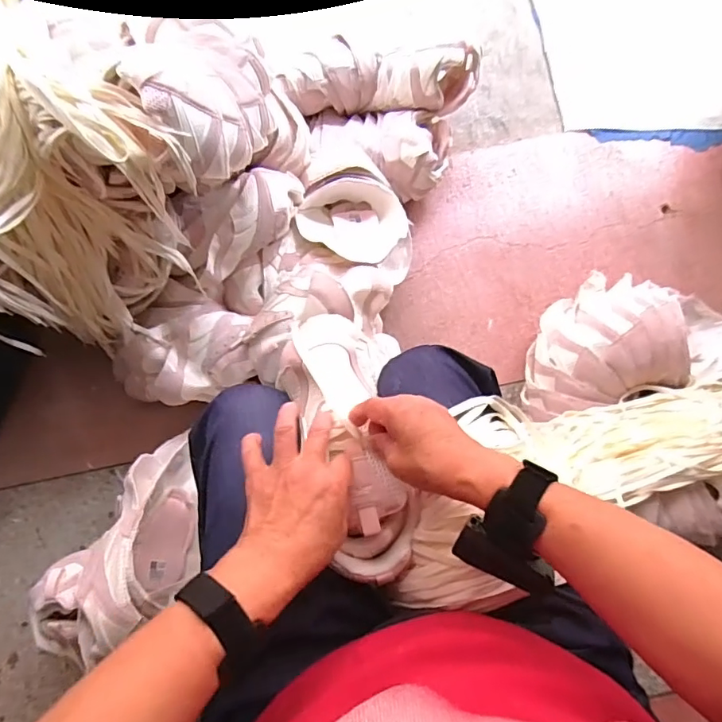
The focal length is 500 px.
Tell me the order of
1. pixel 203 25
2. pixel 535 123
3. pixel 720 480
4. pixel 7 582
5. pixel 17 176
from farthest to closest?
pixel 535 123, pixel 7 582, pixel 720 480, pixel 203 25, pixel 17 176

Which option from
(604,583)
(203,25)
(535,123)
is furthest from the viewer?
(535,123)

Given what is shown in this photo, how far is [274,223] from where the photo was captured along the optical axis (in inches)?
30.89

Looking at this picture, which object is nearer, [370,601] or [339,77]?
[370,601]

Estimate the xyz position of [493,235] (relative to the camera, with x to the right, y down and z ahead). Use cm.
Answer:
(26.7, -25.3, 100.6)

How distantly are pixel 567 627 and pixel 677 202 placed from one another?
928 mm

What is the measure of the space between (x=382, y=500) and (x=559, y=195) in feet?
2.80

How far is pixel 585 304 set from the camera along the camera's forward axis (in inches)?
32.05

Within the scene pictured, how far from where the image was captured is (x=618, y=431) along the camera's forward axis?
2.493ft

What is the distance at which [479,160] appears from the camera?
3.463 feet

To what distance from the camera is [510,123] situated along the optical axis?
1.09 meters

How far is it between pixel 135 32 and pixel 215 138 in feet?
0.94

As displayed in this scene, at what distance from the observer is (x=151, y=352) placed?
0.79 metres

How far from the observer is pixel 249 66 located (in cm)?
65.3

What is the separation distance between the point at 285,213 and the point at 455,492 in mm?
572

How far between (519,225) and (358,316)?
1.565ft

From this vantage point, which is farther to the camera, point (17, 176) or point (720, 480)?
point (720, 480)

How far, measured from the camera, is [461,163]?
3.446ft

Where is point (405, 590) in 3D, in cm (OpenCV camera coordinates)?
(4.0, 20.5, 44.6)

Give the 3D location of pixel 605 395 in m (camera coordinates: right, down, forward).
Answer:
(0.391, 0.055, 0.795)

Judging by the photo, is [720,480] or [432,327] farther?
[432,327]

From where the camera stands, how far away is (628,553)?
28.3 centimetres

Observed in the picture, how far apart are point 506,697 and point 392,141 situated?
861 mm
